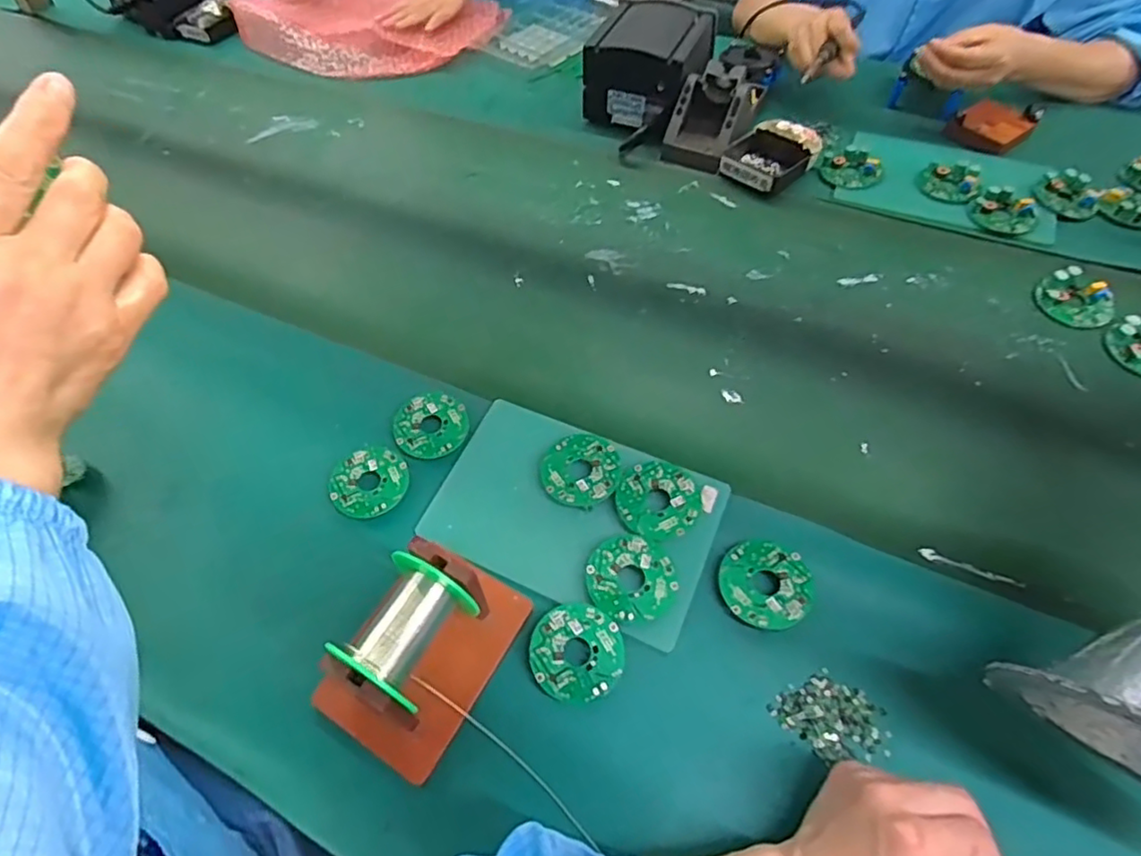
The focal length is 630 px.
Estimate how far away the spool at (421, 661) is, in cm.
42.1
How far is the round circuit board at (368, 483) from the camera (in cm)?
53.7
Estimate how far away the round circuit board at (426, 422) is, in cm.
55.9
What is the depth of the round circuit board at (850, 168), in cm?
73.3
